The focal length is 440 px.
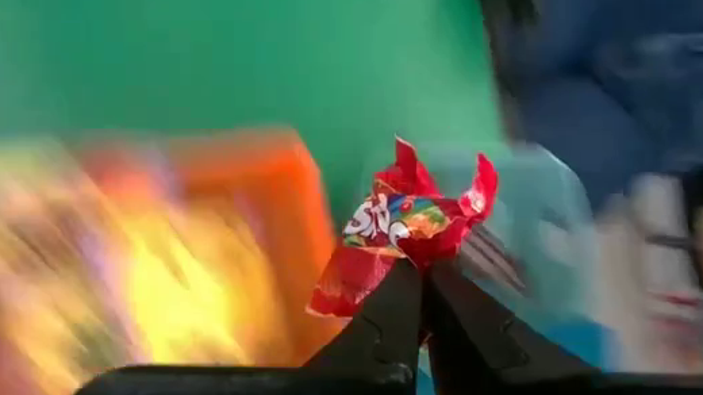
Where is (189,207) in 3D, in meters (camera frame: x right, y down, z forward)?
(-0.075, 0.005, 0.206)

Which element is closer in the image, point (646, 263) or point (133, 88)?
point (133, 88)

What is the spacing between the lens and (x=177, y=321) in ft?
0.620

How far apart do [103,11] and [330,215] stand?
0.510ft

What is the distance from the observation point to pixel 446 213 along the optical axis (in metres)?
0.107

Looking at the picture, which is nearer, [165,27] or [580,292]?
[165,27]

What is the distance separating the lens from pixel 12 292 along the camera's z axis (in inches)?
6.88

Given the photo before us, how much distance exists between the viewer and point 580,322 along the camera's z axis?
26.0 cm

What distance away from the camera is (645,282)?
1740 millimetres

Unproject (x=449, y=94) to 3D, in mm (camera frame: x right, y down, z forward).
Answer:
(72, -76, 318)

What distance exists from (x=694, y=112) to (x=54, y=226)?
0.707 metres

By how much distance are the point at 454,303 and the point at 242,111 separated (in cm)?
19.7

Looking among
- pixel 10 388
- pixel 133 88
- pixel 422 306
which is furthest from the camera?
pixel 133 88

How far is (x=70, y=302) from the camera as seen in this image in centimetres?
17.9

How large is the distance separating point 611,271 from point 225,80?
1.802m

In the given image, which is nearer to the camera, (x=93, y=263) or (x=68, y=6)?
(x=93, y=263)

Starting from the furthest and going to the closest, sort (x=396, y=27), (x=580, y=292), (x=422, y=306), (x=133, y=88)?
1. (x=396, y=27)
2. (x=580, y=292)
3. (x=133, y=88)
4. (x=422, y=306)

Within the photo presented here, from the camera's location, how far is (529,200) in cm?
29.3

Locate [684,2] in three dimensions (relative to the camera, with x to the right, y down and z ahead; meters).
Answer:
(0.442, -0.259, 0.562)

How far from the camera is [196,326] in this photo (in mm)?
192

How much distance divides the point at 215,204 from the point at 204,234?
0.056 ft

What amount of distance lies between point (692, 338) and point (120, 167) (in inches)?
85.85

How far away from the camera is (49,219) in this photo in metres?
0.157
